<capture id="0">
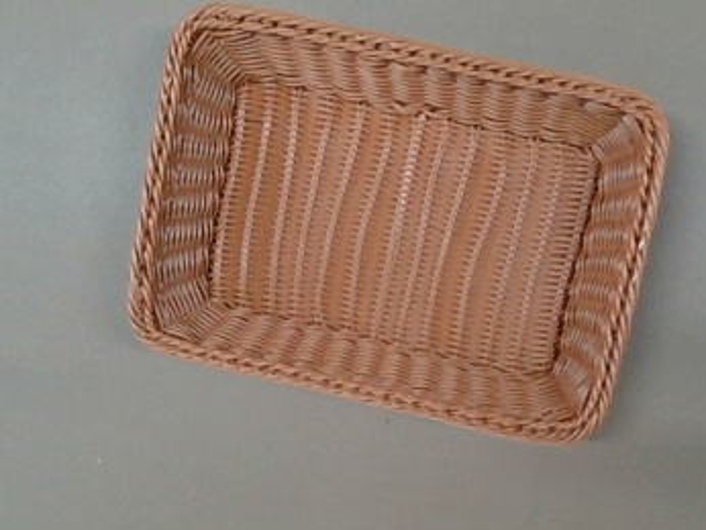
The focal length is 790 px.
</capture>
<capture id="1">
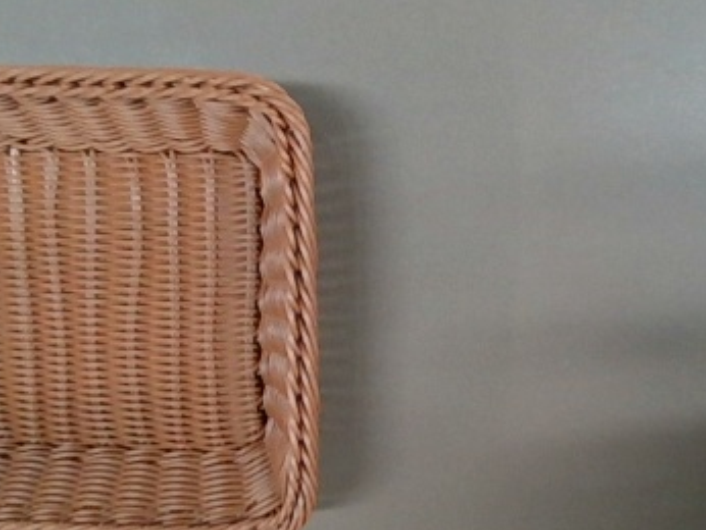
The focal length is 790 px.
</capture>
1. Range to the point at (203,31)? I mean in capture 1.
17.7 inches.
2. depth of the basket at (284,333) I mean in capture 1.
16.6 inches.
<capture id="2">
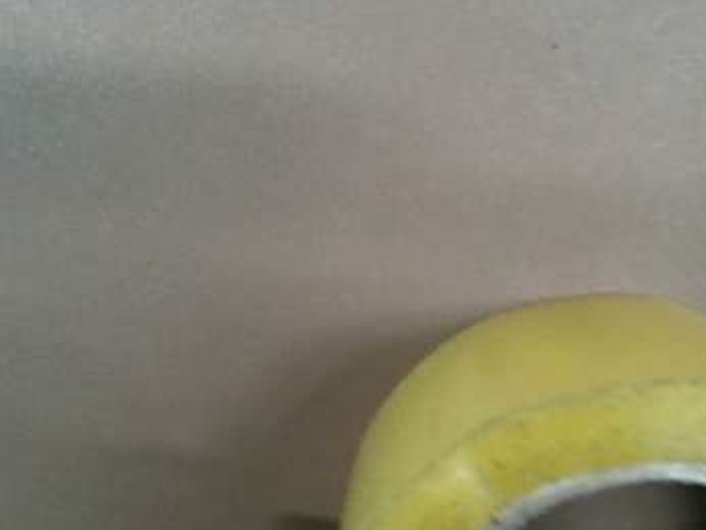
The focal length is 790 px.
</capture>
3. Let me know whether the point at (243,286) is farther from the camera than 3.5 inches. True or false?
True.
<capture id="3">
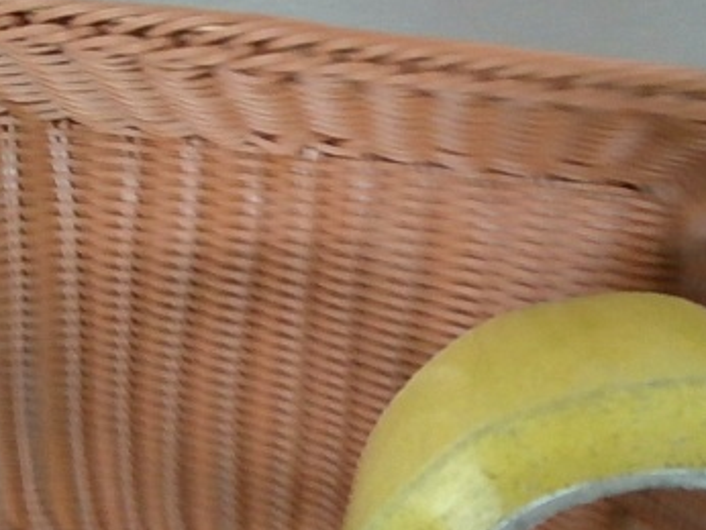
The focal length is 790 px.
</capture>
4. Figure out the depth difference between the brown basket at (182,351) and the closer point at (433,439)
7.7 inches.
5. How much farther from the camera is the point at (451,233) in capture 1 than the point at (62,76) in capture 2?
11.8 inches.
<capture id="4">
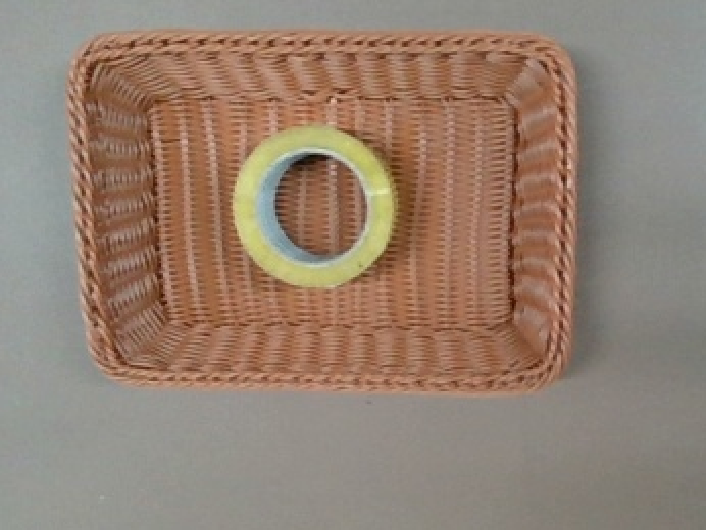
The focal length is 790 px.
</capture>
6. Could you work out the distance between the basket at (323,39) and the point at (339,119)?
2.9 inches.
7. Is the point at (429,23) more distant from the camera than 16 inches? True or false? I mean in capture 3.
False.
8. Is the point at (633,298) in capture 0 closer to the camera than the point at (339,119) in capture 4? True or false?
True.
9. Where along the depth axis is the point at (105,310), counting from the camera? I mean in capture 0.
25.2 inches.
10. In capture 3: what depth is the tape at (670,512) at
11.0 inches.
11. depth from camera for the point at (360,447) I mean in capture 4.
24.7 inches.
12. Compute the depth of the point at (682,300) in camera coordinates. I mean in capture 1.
17.6 inches.
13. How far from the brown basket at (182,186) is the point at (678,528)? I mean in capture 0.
17.7 inches.
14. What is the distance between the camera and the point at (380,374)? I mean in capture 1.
18.3 inches.
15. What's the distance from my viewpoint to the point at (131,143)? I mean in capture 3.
12.2 inches.
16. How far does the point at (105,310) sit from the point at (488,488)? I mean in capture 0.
13.0 inches.
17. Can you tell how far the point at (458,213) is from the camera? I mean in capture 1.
17.7 inches.
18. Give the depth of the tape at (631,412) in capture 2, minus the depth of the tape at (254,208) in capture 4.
-18.5 inches.
